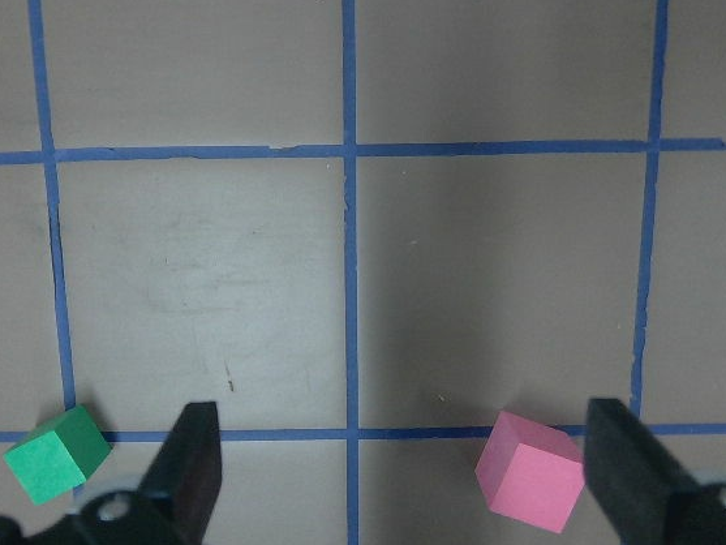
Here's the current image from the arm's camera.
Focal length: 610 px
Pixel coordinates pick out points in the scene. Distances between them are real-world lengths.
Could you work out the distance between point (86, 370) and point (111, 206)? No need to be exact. 14 centimeters.
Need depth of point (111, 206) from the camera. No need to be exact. 48 centimeters.
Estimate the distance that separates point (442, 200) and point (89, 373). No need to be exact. 32 centimeters.
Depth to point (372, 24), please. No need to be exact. 46 centimeters.
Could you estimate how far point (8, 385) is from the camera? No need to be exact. 51 centimeters.
